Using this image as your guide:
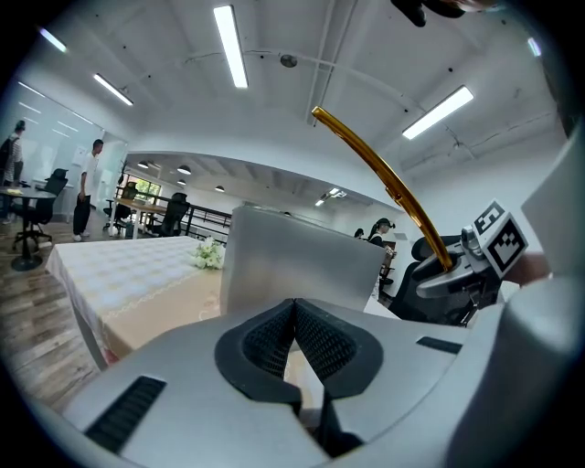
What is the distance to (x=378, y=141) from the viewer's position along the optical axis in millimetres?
2798

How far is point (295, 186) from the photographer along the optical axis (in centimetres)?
530.8

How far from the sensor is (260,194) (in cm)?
527.4

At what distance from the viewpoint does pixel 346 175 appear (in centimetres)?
306.8

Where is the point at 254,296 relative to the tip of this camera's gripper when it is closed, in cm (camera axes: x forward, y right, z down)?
(6.0, -5.8, 3.2)

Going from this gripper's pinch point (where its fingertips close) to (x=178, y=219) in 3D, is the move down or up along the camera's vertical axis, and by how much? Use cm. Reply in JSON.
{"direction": "up", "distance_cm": 29.1}

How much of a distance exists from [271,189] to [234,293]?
17.855 feet

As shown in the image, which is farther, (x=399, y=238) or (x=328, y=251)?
(x=399, y=238)

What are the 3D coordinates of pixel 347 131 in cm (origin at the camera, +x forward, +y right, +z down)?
(15.4, 7.4, -13.5)

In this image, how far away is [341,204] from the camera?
537.2 cm

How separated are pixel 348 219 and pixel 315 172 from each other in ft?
10.146

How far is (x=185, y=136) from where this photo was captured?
2.670 metres

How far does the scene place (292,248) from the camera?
18.3 cm

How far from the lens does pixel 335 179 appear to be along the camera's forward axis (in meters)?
3.055

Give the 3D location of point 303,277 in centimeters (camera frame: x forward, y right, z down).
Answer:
(19.7, 1.7, 6.6)

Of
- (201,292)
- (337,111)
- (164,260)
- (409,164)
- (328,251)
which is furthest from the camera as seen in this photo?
(409,164)

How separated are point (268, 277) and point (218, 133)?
402.2cm

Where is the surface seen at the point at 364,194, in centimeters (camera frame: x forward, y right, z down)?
(310.6, 175.6, -93.2)

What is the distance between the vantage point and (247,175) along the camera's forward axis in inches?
201.22

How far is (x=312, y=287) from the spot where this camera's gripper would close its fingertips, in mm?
105

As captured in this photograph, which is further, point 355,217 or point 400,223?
point 355,217

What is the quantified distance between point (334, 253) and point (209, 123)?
4.336 meters

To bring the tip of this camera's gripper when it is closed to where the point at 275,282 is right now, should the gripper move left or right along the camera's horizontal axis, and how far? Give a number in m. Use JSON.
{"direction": "left", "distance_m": 0.030}

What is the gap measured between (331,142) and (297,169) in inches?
45.39

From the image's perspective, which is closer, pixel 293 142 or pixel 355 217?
pixel 293 142

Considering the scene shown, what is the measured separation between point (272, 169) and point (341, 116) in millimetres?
2021

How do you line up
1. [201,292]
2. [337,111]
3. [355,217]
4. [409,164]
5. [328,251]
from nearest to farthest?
[328,251], [201,292], [337,111], [409,164], [355,217]
